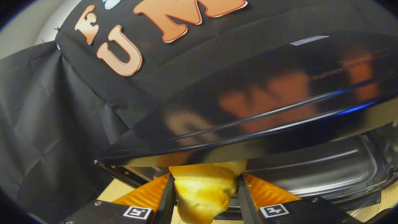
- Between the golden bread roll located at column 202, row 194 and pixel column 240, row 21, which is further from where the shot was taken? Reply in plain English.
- Pixel column 240, row 21 is the farther one.
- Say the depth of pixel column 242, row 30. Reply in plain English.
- Maybe 493 mm.
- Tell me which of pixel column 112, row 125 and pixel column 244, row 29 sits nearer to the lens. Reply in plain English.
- Pixel column 244, row 29 is in front.
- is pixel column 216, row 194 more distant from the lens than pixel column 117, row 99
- nope
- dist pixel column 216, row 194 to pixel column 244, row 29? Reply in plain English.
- Around 571 mm, point to point.
